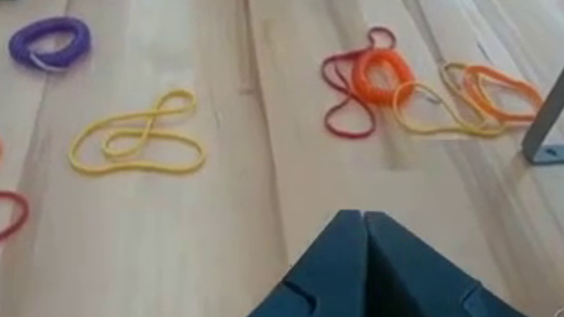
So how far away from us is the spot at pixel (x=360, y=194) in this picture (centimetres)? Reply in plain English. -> In this image, the depth of the spot at pixel (x=360, y=194) is roughly 34 centimetres.
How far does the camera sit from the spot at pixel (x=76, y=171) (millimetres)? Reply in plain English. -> Measured from the camera, the spot at pixel (x=76, y=171) is 329 millimetres away.
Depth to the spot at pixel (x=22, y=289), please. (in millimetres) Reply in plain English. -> The spot at pixel (x=22, y=289) is at a depth of 277 millimetres.
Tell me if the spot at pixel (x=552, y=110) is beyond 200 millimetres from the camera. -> yes
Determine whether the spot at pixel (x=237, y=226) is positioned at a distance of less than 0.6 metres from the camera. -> yes
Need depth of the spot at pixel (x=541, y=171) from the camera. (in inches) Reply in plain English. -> The spot at pixel (x=541, y=171) sits 15 inches from the camera.
